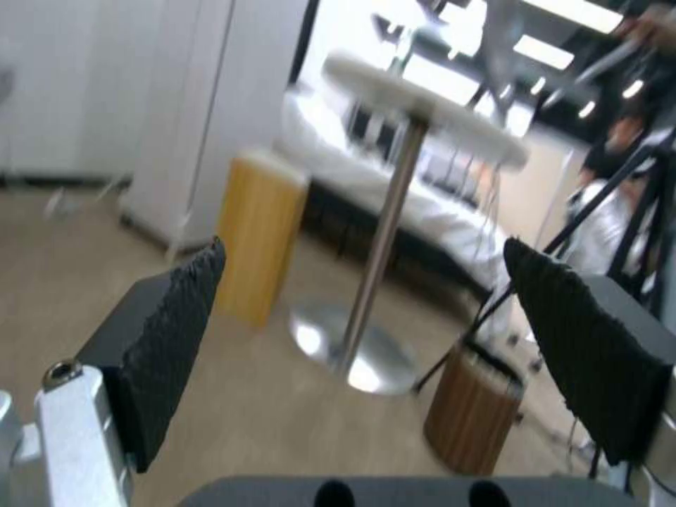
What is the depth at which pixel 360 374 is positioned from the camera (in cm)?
115.4

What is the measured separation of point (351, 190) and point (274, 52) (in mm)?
1019

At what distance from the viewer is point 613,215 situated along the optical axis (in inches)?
74.09

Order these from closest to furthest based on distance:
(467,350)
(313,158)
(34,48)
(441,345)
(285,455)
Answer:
(285,455)
(467,350)
(34,48)
(441,345)
(313,158)

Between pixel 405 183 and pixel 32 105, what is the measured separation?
136.5 cm

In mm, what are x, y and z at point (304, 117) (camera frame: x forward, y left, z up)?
(2381, 237, 720)

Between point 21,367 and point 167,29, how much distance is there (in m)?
0.93

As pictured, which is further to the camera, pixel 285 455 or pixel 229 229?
pixel 229 229

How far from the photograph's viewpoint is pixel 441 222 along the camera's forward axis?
7.110 feet

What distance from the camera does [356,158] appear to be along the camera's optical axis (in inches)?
89.25

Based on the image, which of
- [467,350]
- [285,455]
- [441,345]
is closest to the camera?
[285,455]

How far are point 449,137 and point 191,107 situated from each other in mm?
914

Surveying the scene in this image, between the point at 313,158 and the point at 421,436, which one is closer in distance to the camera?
the point at 421,436

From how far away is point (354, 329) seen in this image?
1313 millimetres

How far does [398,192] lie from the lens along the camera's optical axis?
1.20m

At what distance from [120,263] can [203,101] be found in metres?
0.50

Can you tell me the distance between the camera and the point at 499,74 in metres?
1.02

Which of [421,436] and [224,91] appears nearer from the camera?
[421,436]

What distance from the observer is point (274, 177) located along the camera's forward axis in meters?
1.08

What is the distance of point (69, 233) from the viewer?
1.15 meters

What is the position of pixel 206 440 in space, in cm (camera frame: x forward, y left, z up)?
(70.3, 27.3, -29.0)

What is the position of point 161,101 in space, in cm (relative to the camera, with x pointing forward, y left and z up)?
(124.2, 65.0, 42.1)

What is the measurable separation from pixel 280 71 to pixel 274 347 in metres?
0.94
